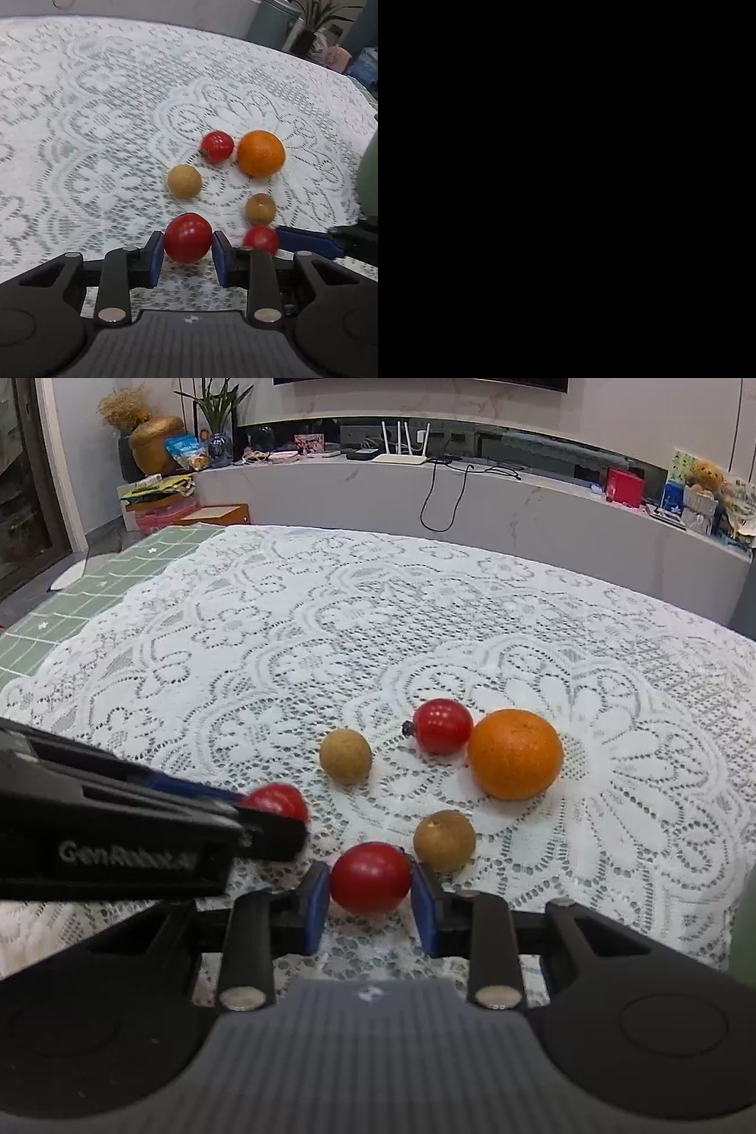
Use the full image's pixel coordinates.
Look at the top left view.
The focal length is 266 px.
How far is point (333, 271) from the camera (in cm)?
8.0
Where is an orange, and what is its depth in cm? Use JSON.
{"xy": [261, 153], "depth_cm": 23.2}
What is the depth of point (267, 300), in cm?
6.7
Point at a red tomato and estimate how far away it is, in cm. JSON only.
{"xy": [187, 237], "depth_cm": 14.6}
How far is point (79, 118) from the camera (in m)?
0.235
